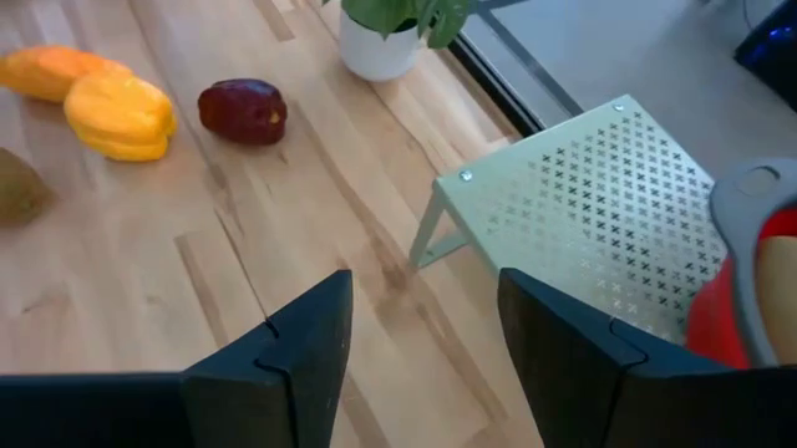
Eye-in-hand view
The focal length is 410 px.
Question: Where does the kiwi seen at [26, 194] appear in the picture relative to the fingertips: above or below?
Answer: above

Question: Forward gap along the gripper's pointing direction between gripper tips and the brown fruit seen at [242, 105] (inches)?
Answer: approx. 12.2 inches

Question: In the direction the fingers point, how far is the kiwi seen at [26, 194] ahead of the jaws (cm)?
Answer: approx. 22.8 centimetres

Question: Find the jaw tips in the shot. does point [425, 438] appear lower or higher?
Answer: lower

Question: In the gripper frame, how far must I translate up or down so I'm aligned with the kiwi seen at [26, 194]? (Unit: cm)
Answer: 4.3 centimetres down

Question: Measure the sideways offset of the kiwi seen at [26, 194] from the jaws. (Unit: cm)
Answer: 32.3 centimetres left

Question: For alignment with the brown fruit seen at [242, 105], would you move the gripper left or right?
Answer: left

